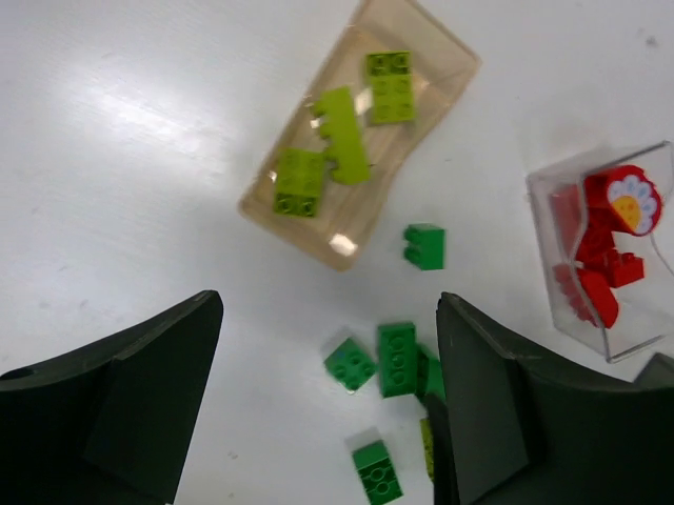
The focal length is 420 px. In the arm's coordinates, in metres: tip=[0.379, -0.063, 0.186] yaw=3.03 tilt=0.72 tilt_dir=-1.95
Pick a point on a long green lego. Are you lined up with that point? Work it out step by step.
Long green lego: pixel (298, 188)
Spot straight below the gripper: (278, 235)
Error right in the picture ~ 0.012 m
Error up in the picture ~ 0.036 m
Picture right, in the arm's axes = (cos(yaw), sin(yaw)) = (cos(3.03), sin(3.03)) = (-0.994, 0.111)
Picture up, in the arm's axes = (-sin(yaw), cos(yaw)) = (-0.111, -0.994)
Move = error right * picture right + error up * picture up = 0.012 * (-0.994, 0.111) + 0.036 * (-0.111, -0.994) = (-0.016, -0.034) m
New position = tip + move = (0.379, -0.063) + (-0.016, -0.034) = (0.363, -0.097) m
Length of the move = sqrt((-0.016)**2 + (-0.034)**2) = 0.038 m
Lined up (within 0.02 m)? 0.038 >= 0.02, so no
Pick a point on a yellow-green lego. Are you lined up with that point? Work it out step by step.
Yellow-green lego: pixel (333, 107)
Spot straight below the gripper: (278, 235)
Error right in the picture ~ 0.034 m
Error up in the picture ~ 0.089 m
Picture right, in the arm's axes = (cos(yaw), sin(yaw)) = (cos(3.03), sin(3.03)) = (-0.994, 0.111)
Picture up, in the arm's axes = (-sin(yaw), cos(yaw)) = (-0.111, -0.994)
Move = error right * picture right + error up * picture up = 0.034 * (-0.994, 0.111) + 0.089 * (-0.111, -0.994) = (-0.044, -0.085) m
New position = tip + move = (0.379, -0.063) + (-0.044, -0.085) = (0.335, -0.148) m
Length of the move = sqrt((-0.044)**2 + (-0.085)**2) = 0.096 m
Lined up (within 0.02 m)? 0.096 >= 0.02, so no
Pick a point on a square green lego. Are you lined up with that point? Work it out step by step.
Square green lego: pixel (350, 363)
Spot straight below the gripper: (278, 235)
Error right in the picture ~ 0.053 m
Error up in the picture ~ -0.103 m
Picture right, in the arm's axes = (cos(yaw), sin(yaw)) = (cos(3.03), sin(3.03)) = (-0.994, 0.111)
Picture up, in the arm's axes = (-sin(yaw), cos(yaw)) = (-0.111, -0.994)
Move = error right * picture right + error up * picture up = 0.053 * (-0.994, 0.111) + (-0.103) * (-0.111, -0.994) = (-0.041, 0.108) m
New position = tip + move = (0.379, -0.063) + (-0.041, 0.108) = (0.338, 0.045) m
Length of the move = sqrt((-0.041)**2 + 0.108**2) = 0.116 m
Lined up (within 0.02 m)? 0.116 >= 0.02, so no
